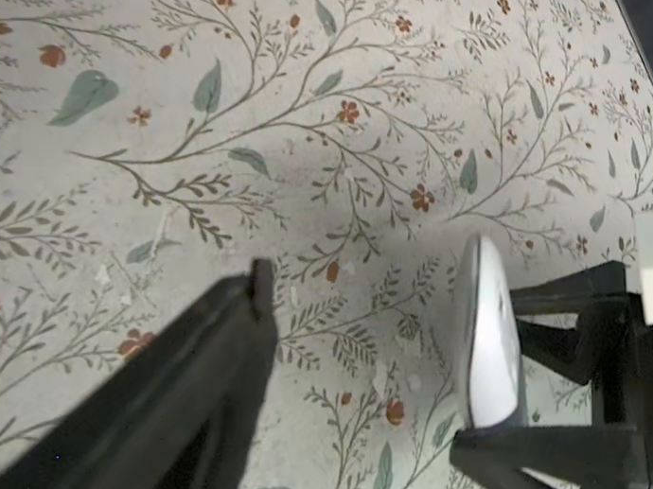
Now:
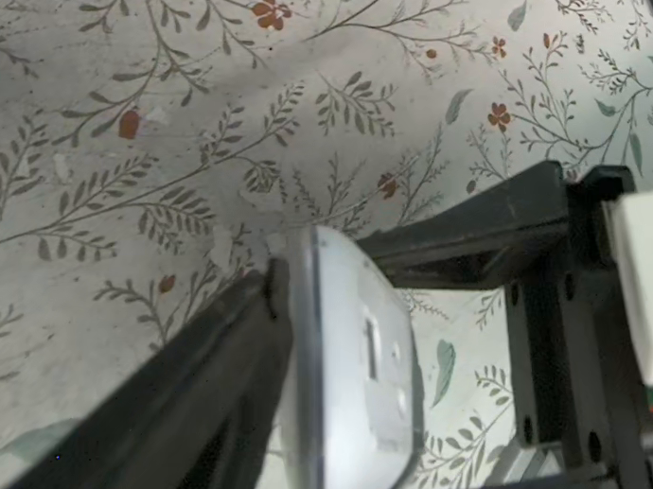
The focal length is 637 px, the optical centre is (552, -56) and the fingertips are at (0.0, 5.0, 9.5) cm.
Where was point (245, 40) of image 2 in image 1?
[404, 217]
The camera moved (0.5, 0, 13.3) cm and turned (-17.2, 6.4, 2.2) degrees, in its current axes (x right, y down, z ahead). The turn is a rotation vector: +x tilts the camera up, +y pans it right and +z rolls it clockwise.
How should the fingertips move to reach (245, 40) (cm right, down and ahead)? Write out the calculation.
Same point in image 1: (404, 217)
Lens distortion: small
Corrected for the turn = (404, 217) rotated by (17.2, -6.4, -2.2) degrees = (348, 22)
Shift in x = 348 - 245 = 103 px
Pixels from centre = 348 - 552 = -204 px
Depth = (focal length * move right - pixels from centre * move ahead) / shift = (637 * 0.5 - (-204) * 13.3) / 103 = (318.5 - (-2713.2)) / 103 = 3031.7 / 103 = 29.4 cm
Right of the camera: about -14.2 cm
Down from the camera: about 4.2 cm
From the fingertips = (right, down, depth) - fingertips = (-14.2, 4.2, 29.4) - (0.0, 5.0, 9.5) = (-14.2, -0.8, 19.9) cm
Would closing now pinch that exact spot? no
